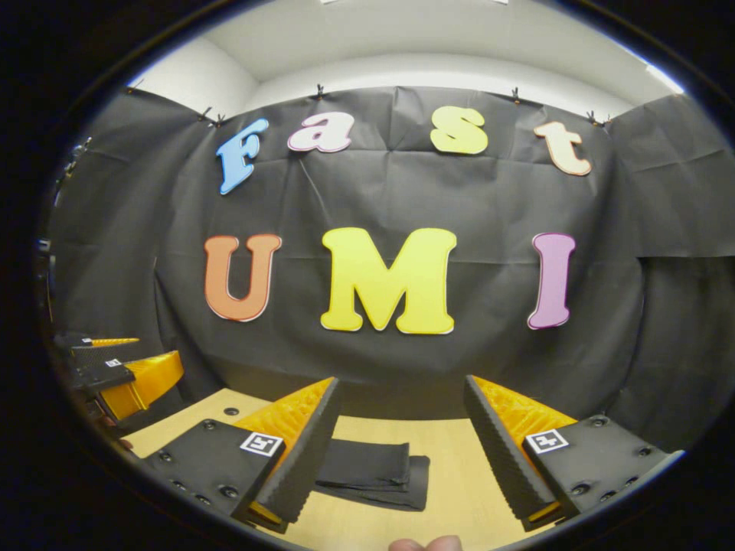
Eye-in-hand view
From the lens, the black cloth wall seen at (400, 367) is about 23 inches away.
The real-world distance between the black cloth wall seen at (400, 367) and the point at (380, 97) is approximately 40 inches.
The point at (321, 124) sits 27 inches from the camera.
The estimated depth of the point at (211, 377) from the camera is 27 inches.
